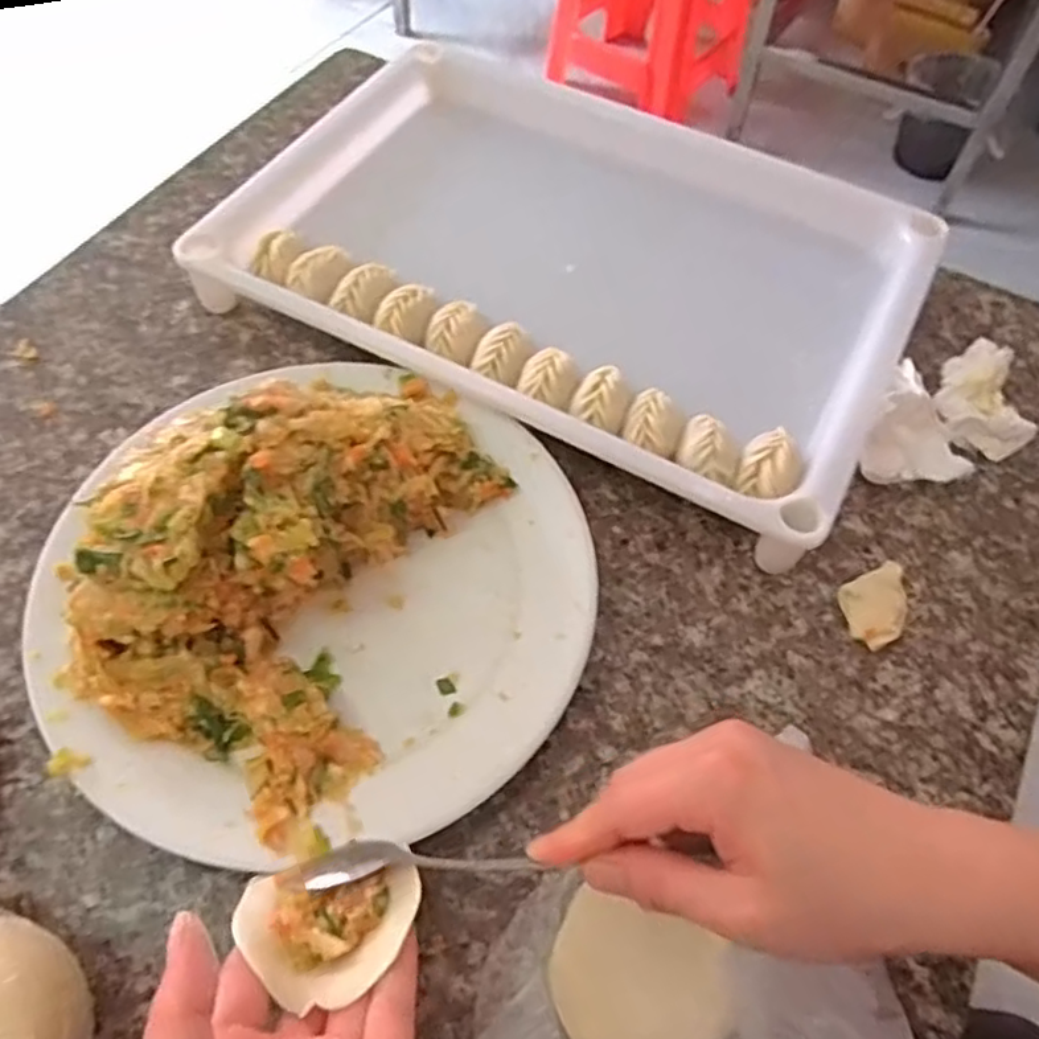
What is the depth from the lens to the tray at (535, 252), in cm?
48.3
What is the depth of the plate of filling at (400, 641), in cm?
35.0
